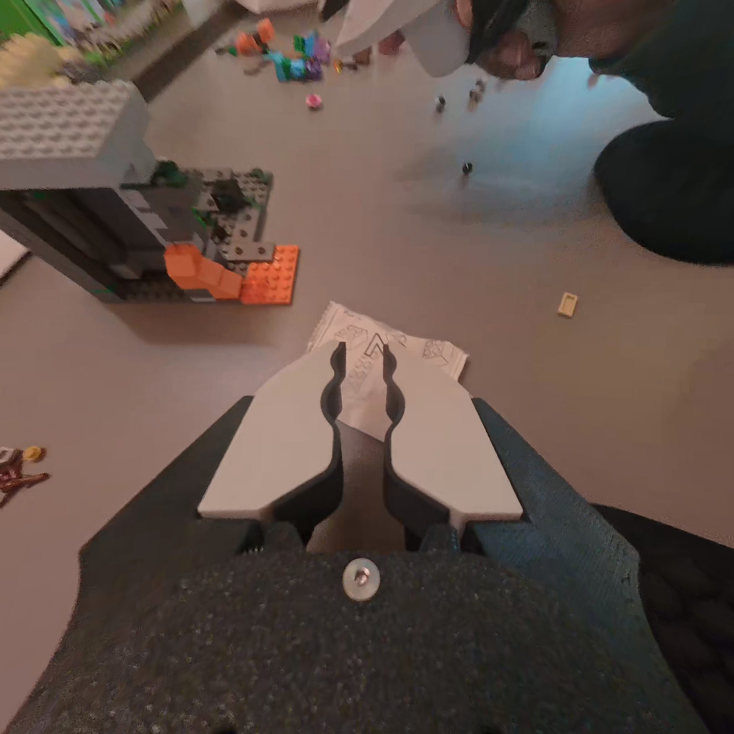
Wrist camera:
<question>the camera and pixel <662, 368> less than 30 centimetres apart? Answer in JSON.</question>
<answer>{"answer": true}</answer>
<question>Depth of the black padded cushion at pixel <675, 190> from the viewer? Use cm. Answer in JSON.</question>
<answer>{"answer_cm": 20}</answer>
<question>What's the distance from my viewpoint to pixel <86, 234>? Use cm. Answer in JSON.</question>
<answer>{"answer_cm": 17}</answer>
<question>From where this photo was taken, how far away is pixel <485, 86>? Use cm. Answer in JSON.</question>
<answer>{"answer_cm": 29}</answer>
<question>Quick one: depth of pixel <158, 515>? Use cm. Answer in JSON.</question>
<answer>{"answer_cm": 6}</answer>
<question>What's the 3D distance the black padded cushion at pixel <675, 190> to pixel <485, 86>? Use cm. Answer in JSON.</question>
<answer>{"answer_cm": 19}</answer>
